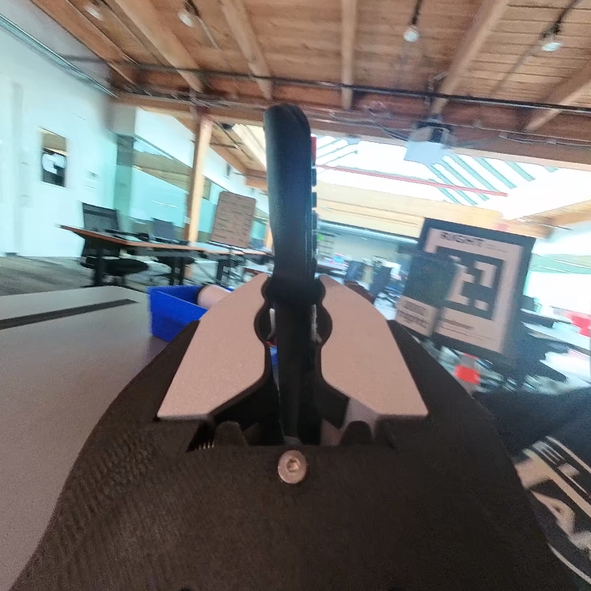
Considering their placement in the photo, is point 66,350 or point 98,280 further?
point 98,280

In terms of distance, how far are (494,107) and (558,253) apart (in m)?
3.207

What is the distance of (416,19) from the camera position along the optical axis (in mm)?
2392

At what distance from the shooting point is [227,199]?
156.8cm

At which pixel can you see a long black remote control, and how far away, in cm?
(289, 207), 9.9 cm

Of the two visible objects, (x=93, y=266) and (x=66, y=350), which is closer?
(x=66, y=350)

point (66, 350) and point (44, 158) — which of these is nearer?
point (66, 350)

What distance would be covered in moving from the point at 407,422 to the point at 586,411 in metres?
0.303

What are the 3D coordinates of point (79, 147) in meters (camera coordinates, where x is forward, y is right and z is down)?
(4.330, -3.746, -2.558)

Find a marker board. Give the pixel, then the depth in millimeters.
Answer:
[464, 287], 584 millimeters

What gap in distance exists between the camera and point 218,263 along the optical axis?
13.847ft

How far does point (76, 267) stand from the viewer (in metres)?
3.934

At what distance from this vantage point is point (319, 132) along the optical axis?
405.2cm

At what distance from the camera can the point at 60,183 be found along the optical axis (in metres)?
4.169

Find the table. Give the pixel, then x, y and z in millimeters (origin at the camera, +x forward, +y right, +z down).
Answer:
(62, 352), at (409, -382, 94)

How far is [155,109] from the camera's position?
14.713 ft

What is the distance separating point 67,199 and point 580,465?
6.150 m

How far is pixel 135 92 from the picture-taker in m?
4.447

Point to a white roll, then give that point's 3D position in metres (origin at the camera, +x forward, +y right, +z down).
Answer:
[212,294], at (0.584, -0.195, -0.002)

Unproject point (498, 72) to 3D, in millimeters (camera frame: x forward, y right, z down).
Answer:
(2944, 2396, -2632)

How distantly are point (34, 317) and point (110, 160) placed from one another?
6.014 metres

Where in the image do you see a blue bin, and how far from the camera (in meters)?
(172, 311), 0.490 meters
